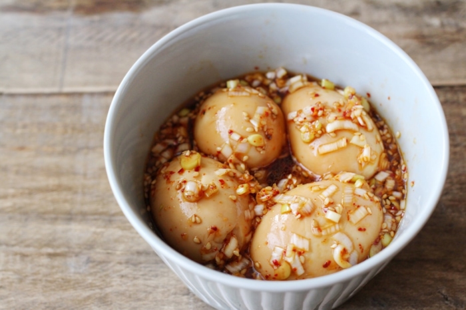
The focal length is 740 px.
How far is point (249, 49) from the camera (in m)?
0.344
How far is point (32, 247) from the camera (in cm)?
35.5
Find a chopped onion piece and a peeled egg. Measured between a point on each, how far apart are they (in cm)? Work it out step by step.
Chopped onion piece: pixel (341, 126), depth: about 31.6 cm
Peeled egg: pixel (316, 230), depth: about 28.9 cm
Difference across the image: about 4.4 cm
Depth difference = 31.6 - 28.9 = 2.7 cm
Distance = sqrt(difference across the image^2 + depth difference^2) = sqrt(4.4^2 + 2.7^2) = 5.2 cm
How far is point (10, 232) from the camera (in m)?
0.360
